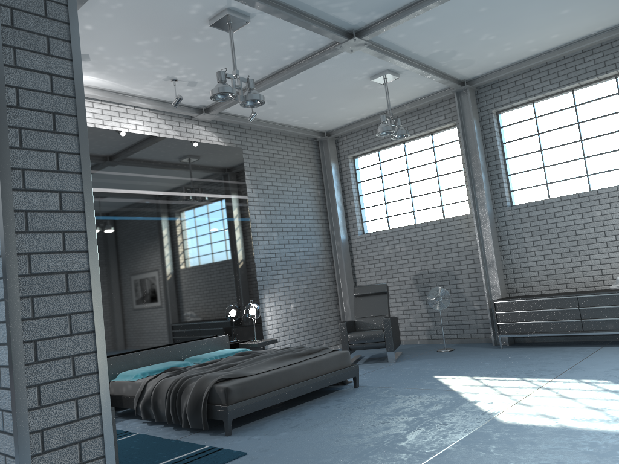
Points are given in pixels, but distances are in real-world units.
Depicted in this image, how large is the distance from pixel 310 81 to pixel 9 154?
603cm

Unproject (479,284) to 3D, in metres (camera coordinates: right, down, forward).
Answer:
(2.63, 0.81, 8.31)

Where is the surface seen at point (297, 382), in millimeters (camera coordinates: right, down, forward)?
(-125, 1521, 5406)

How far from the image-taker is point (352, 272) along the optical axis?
9.84m

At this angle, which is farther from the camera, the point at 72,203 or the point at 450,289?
the point at 450,289

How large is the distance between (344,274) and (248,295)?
7.56 feet

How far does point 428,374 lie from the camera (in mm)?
6352

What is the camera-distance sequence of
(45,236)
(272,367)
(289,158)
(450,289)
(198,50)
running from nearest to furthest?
(45,236), (272,367), (198,50), (450,289), (289,158)

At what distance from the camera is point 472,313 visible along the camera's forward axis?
27.5 feet

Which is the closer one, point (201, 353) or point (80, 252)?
point (80, 252)

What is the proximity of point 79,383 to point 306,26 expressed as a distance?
15.3 ft

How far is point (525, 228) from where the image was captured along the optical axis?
7.84m

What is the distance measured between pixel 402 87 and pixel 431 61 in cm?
94

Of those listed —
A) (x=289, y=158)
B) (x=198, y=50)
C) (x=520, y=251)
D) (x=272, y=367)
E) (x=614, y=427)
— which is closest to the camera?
(x=614, y=427)

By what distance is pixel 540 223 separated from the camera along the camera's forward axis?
769 cm

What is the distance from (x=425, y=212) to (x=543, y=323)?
2.76 metres

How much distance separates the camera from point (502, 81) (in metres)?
8.04

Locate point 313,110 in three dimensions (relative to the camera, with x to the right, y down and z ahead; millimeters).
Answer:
(64, -1967, 8702)

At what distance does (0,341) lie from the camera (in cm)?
177

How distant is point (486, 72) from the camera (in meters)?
7.91

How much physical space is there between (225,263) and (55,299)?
6.11 meters

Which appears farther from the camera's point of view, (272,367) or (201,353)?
(201,353)

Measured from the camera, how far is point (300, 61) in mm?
6683
